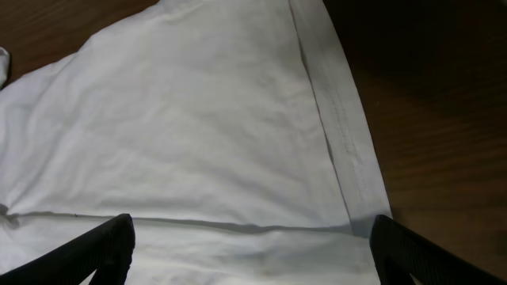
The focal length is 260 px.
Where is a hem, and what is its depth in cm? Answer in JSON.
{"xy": [337, 126], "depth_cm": 18.4}
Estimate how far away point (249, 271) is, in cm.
22.8
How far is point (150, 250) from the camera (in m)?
0.269
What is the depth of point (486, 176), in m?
0.156
